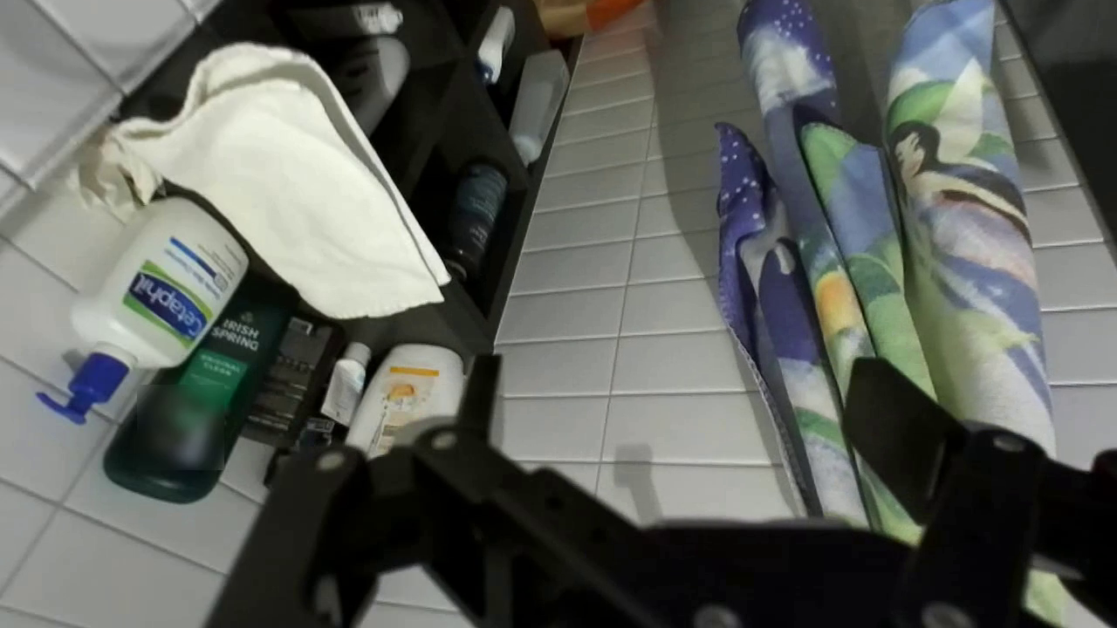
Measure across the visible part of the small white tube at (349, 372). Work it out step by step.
Real size ≈ 8.8 cm
Edges: (335, 420), (359, 344)
Size in pixels = √((359 - 335)² + (420 - 344)²) = 80 px
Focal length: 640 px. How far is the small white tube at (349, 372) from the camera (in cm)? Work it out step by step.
Distance = focal length × real size / size in pixels = 640 × 8.8 / 80 = 70.4 cm
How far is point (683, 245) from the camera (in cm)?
76.2
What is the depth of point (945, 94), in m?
0.525
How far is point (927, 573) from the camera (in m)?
0.075
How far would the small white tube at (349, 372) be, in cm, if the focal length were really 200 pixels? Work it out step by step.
Distance = focal length × real size / size in pixels = 200 × 8.8 / 80 = 22.0 cm
